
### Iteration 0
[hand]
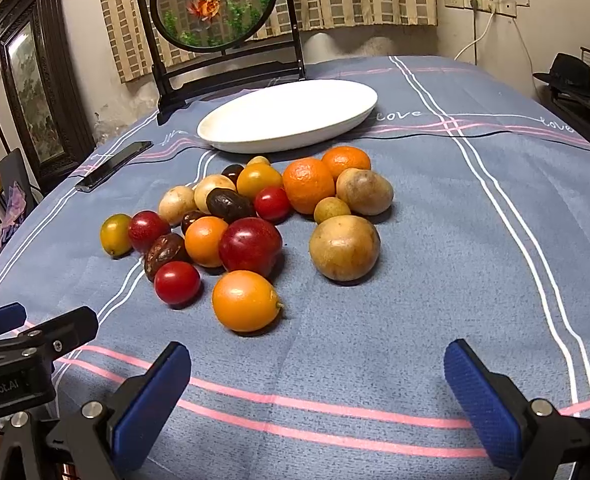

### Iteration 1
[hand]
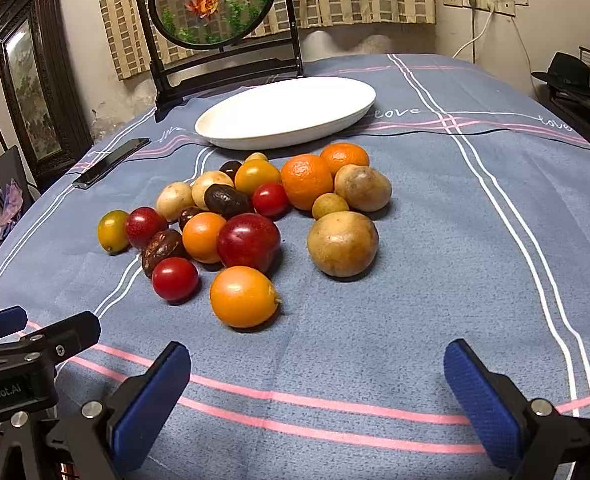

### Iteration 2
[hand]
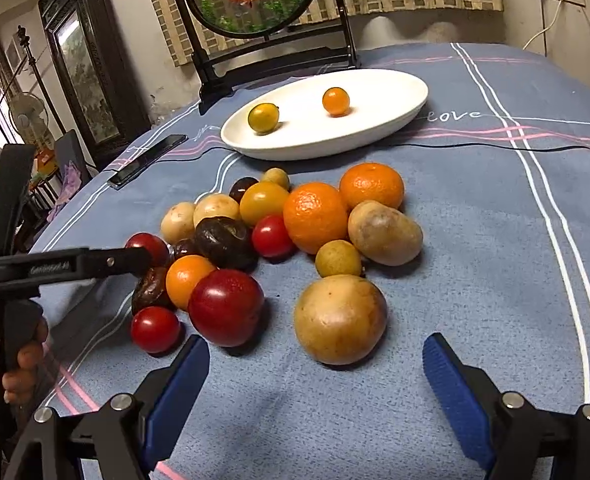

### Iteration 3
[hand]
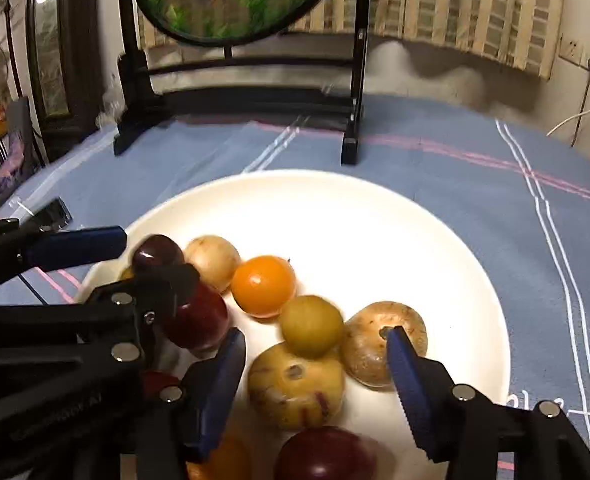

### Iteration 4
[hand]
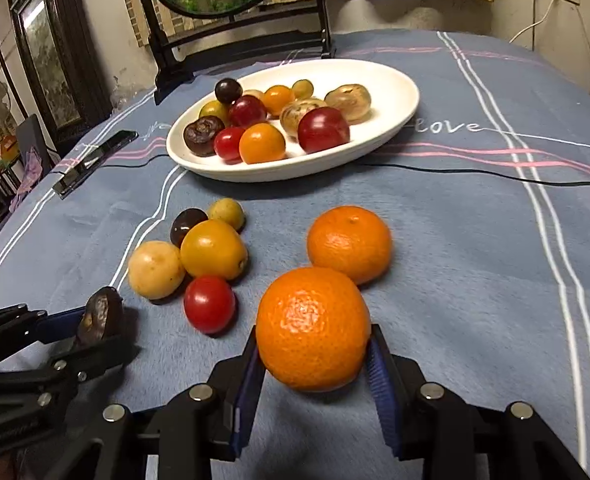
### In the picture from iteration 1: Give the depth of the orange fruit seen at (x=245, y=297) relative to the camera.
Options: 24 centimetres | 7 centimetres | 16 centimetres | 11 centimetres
16 centimetres

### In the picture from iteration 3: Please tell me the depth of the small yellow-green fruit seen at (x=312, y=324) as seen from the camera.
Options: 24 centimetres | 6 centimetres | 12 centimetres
12 centimetres

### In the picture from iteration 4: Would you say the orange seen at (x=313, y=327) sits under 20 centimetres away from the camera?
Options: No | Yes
Yes

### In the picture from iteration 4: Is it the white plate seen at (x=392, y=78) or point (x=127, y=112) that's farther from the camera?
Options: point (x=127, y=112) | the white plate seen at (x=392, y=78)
point (x=127, y=112)

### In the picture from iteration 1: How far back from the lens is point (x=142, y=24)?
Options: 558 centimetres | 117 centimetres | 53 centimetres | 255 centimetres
53 centimetres

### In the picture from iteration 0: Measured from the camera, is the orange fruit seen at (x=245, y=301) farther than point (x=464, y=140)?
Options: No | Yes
No

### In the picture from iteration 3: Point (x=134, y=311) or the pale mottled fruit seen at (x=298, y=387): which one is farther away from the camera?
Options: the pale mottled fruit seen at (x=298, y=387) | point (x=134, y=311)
the pale mottled fruit seen at (x=298, y=387)

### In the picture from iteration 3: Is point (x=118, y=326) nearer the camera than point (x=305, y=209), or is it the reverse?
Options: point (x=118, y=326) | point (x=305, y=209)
point (x=118, y=326)

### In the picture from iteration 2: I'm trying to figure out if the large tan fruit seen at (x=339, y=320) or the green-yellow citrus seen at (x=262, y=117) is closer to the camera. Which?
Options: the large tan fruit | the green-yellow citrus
the large tan fruit

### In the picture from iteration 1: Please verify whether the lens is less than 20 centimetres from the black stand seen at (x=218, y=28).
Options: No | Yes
No

